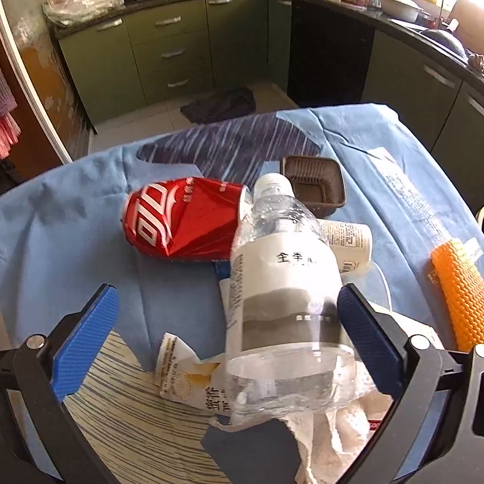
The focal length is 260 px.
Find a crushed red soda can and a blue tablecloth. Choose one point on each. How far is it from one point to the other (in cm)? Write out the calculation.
Crushed red soda can: pixel (183, 220), depth ≈ 22.0 cm
Blue tablecloth: pixel (59, 241), depth ≈ 26.4 cm
Difference across the image ≈ 16.3 cm
Depth difference = 26.4 − 22.0 = 4.4 cm
Straight-line distance = √(difference across the image² + depth difference²) = √(16.3² + 4.4²) = 16.9 cm
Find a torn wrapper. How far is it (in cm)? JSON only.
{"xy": [187, 379], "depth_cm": 15.1}
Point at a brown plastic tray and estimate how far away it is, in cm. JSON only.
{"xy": [314, 181], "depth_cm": 29.2}
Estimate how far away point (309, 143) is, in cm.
31.7
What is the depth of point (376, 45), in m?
0.72
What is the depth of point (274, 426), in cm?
15.5
